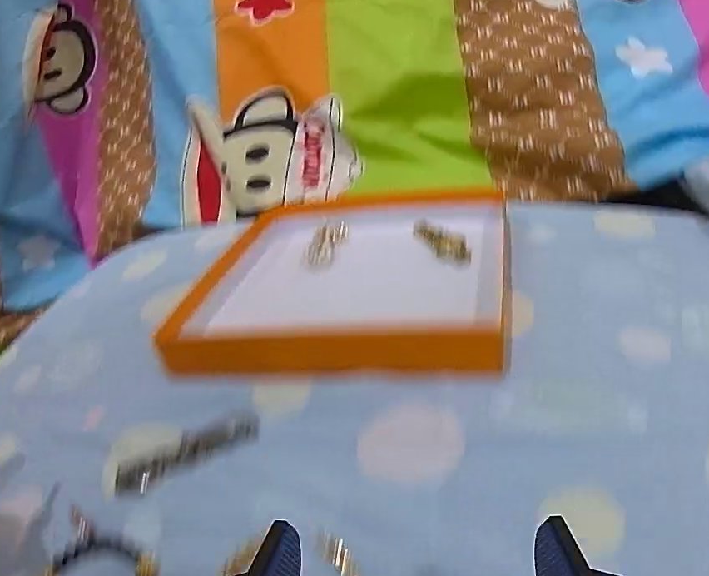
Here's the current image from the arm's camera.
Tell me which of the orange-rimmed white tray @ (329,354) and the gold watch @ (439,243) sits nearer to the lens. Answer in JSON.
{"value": "orange-rimmed white tray"}
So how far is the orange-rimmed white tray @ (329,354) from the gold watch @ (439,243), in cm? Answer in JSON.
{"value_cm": 15.6}
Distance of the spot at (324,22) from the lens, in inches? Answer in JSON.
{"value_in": 21.8}
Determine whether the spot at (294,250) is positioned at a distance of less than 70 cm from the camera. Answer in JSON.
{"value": true}
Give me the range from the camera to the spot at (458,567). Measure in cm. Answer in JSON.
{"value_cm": 16.5}
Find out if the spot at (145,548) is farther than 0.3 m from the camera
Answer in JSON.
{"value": false}
